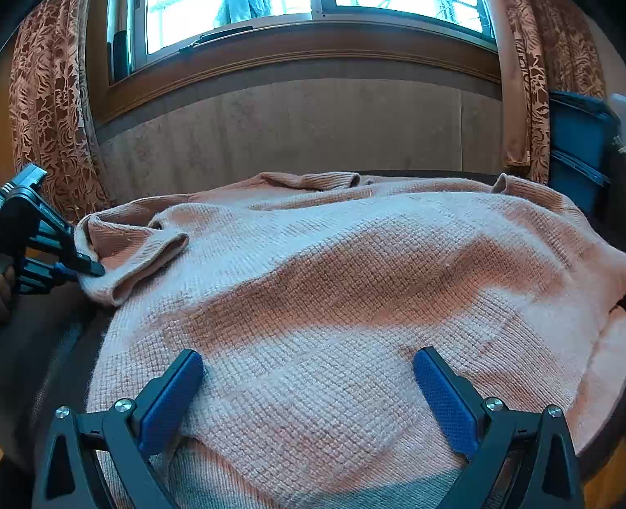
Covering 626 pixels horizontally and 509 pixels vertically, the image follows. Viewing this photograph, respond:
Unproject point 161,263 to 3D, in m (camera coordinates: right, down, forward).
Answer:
(-0.118, 0.005, 0.171)

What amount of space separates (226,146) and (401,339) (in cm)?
64.8

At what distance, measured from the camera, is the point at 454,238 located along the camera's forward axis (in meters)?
0.12

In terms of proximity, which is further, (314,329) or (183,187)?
(183,187)

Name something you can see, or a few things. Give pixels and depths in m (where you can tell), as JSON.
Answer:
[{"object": "sweater", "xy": [328, 283], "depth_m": 0.127}, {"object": "window", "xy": [307, 3]}]

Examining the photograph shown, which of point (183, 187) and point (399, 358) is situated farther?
point (183, 187)

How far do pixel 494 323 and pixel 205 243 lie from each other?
202 mm

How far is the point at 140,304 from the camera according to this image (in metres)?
0.13

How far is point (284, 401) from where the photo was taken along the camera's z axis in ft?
0.28

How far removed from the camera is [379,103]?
55.6 cm

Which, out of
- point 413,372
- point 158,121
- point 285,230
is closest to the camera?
point 413,372

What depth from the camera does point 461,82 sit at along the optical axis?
514 millimetres

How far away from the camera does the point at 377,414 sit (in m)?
0.08

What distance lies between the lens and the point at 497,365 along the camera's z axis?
0.294 feet

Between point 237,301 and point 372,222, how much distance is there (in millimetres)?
83

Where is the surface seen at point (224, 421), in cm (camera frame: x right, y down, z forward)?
(-3.6, 6.8, 8.2)

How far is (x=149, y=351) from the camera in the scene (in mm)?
105

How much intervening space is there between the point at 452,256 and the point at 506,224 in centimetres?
6.2
